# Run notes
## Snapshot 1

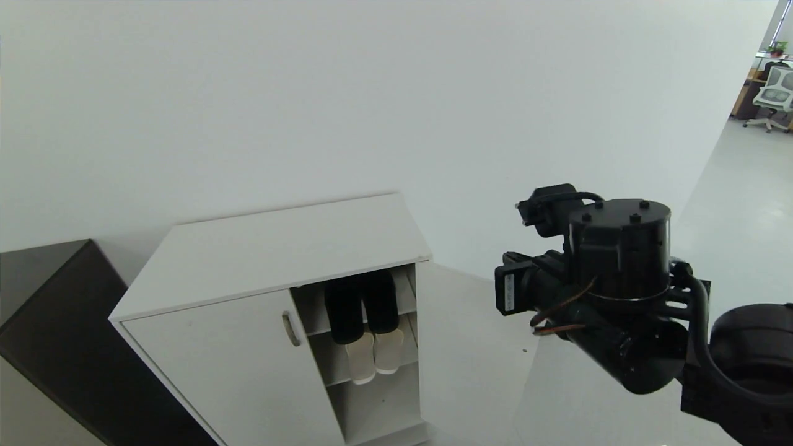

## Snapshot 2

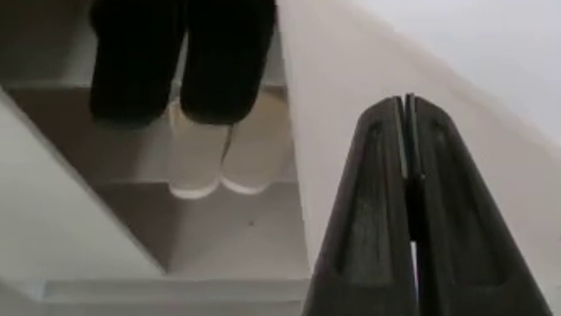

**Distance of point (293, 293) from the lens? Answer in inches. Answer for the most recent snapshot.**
42.7 inches

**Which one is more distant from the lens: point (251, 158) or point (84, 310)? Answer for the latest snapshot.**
Point (84, 310)

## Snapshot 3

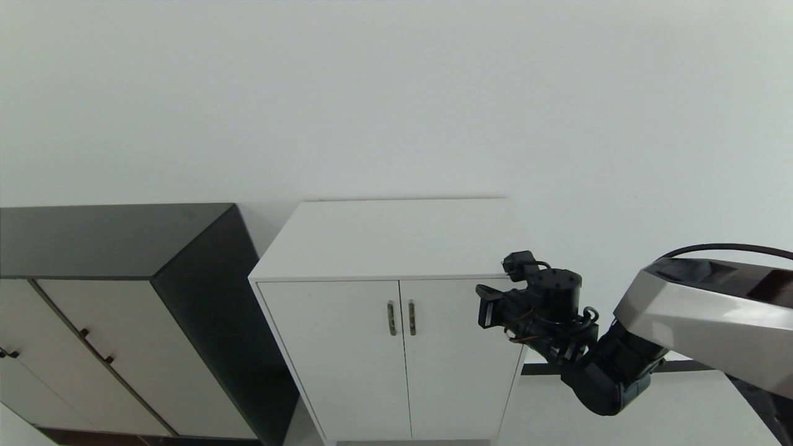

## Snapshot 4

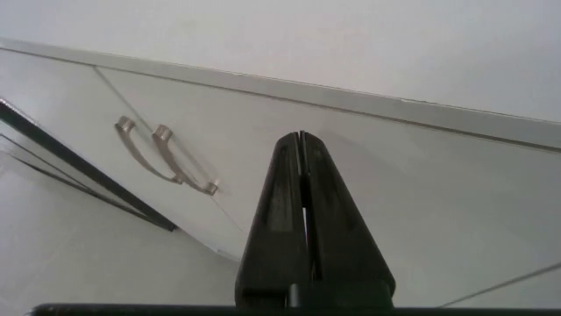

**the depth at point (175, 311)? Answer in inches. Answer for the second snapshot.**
44.4 inches

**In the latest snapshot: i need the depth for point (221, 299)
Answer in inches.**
34.2 inches

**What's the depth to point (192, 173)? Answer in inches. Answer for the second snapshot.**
30.6 inches

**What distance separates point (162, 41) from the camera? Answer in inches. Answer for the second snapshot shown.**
24.5 inches

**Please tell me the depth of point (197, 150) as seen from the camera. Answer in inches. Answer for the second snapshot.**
31.3 inches

